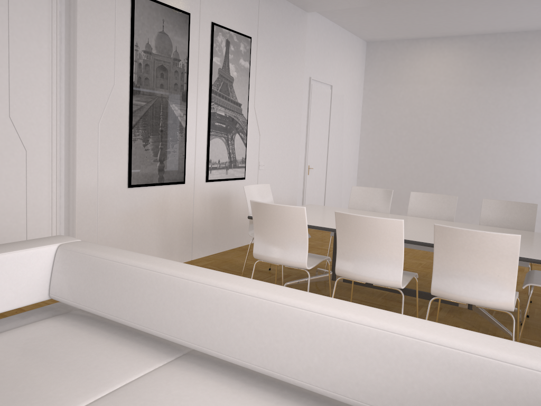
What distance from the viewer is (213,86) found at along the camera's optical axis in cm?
528

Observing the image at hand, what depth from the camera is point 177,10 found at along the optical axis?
4.71 m

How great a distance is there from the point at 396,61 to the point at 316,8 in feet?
10.3

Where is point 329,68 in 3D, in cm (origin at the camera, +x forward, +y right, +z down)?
(821, 103, -219)

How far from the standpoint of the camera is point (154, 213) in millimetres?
4723

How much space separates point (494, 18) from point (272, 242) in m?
6.11

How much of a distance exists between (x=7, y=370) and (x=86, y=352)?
27cm

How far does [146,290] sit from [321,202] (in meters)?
6.73

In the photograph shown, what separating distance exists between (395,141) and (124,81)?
21.1 ft

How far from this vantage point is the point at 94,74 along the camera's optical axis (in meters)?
3.96

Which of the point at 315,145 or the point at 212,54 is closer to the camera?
the point at 212,54

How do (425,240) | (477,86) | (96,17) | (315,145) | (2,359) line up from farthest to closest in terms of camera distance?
(477,86)
(315,145)
(96,17)
(425,240)
(2,359)

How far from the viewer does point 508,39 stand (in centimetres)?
824

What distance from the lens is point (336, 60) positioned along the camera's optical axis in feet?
27.6

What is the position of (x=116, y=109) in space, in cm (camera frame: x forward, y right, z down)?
(420, -138, -75)

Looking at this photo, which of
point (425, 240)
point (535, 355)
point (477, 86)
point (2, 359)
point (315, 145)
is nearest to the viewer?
point (535, 355)

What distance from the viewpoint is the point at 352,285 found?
3694mm

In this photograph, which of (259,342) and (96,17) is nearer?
(259,342)

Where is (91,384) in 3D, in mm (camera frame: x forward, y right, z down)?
(1592, -610, 648)

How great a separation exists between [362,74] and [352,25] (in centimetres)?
140

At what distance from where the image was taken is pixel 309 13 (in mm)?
7396

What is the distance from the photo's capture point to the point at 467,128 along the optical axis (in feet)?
28.5

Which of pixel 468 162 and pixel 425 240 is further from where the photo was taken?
pixel 468 162
